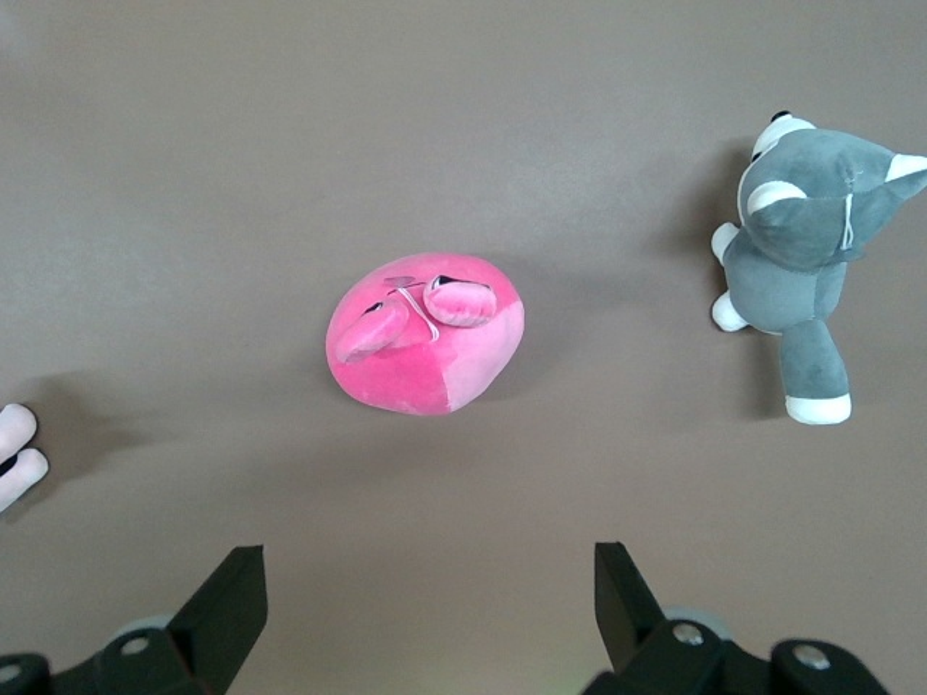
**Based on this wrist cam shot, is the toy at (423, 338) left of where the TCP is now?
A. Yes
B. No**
A.

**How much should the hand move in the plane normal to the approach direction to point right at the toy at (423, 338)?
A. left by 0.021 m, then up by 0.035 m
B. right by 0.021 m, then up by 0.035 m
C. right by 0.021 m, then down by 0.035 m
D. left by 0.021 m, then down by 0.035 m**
A.

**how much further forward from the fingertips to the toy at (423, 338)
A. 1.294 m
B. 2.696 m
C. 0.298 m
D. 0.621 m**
C.

